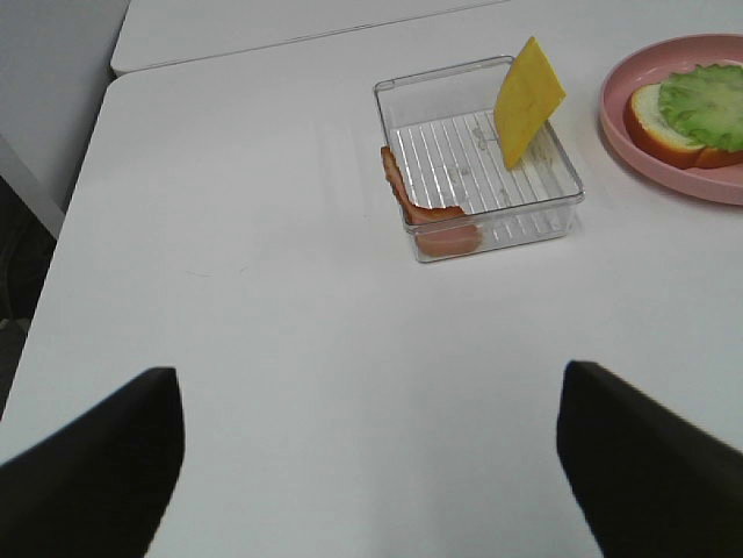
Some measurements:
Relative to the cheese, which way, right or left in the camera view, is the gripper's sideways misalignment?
left

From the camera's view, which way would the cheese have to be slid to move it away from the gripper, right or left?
right

